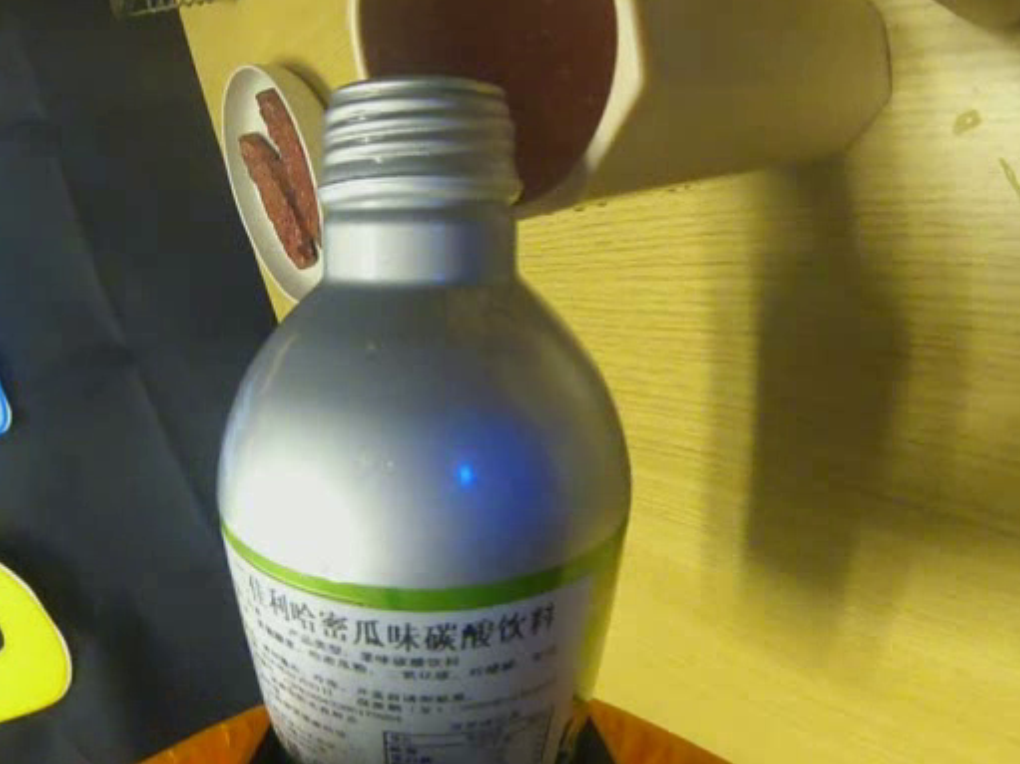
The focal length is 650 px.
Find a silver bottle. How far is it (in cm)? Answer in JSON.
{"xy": [426, 441], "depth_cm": 7.6}
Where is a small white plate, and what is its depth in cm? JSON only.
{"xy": [258, 76], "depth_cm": 37.6}
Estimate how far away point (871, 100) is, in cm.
12.1
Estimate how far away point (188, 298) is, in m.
0.70
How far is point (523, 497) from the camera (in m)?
0.08
